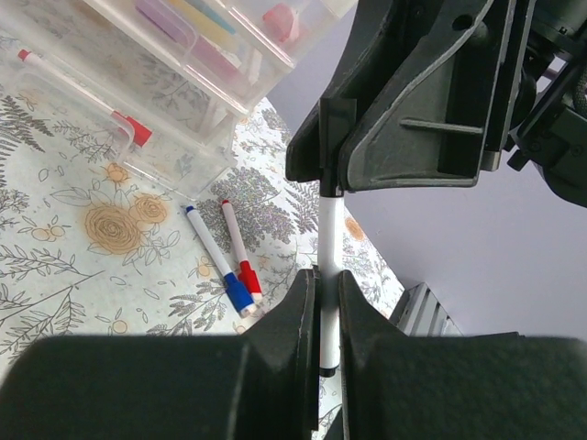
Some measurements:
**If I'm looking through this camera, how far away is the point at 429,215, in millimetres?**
644mm.

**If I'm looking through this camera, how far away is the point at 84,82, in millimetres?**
365mm.

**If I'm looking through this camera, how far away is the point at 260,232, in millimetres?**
431mm.

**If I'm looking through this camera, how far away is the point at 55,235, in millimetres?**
274mm.

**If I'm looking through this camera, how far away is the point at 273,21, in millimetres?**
351mm.

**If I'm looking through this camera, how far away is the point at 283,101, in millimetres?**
663mm.

